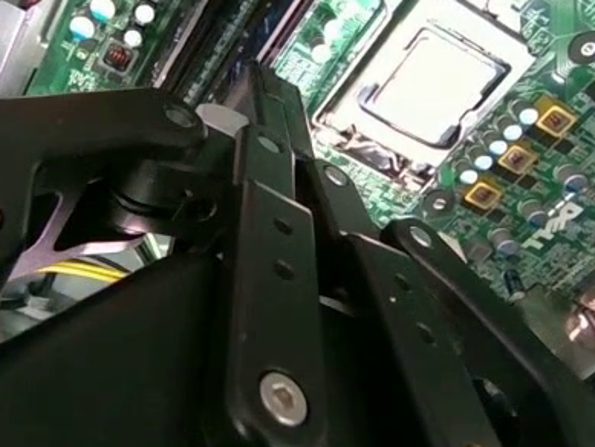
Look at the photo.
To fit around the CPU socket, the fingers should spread 66 mm.
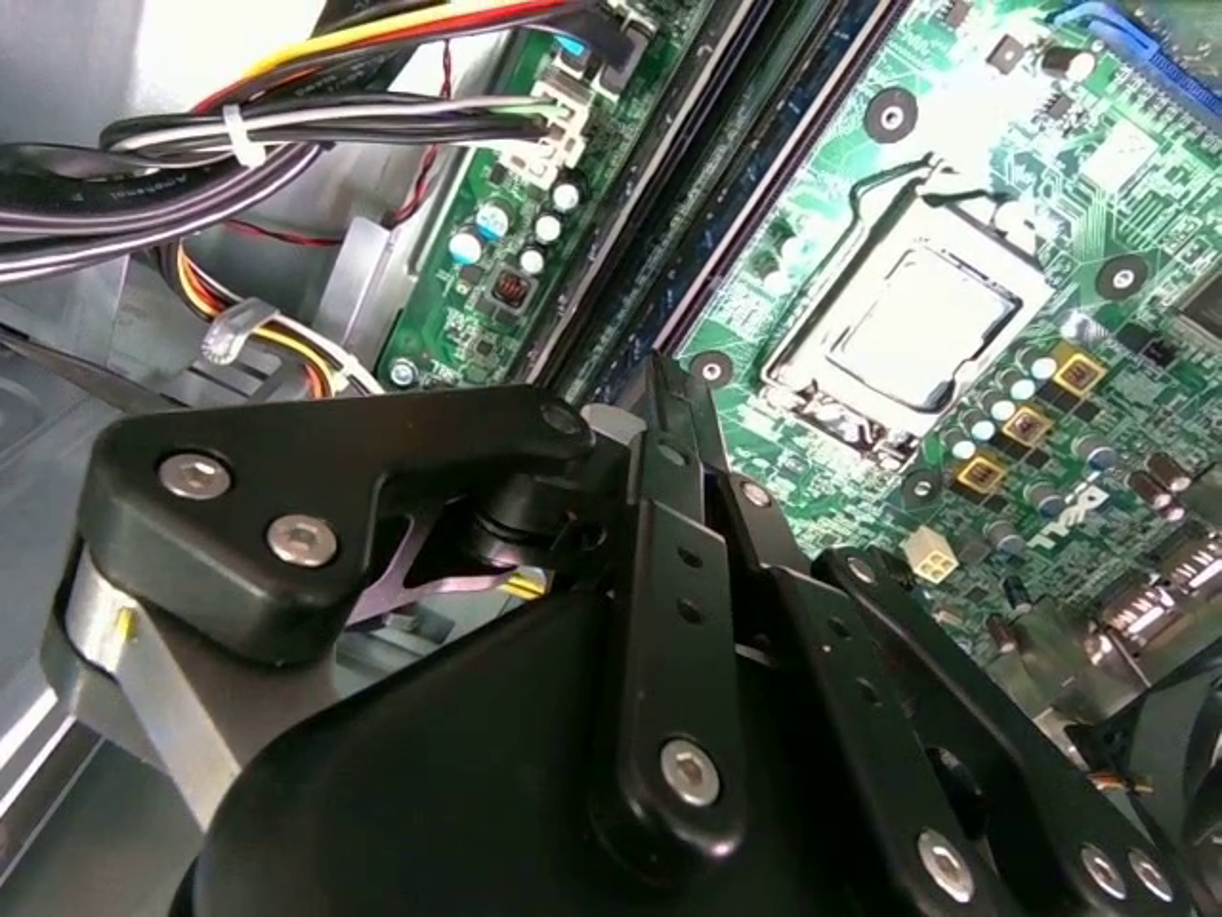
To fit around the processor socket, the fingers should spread 51 mm.
